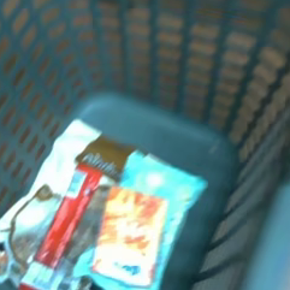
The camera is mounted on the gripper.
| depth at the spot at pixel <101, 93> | 0.530 m |
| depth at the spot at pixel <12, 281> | 0.415 m |
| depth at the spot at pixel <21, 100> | 0.416 m |
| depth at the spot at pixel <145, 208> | 0.342 m |
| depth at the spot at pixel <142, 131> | 0.518 m |
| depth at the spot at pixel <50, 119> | 0.483 m |
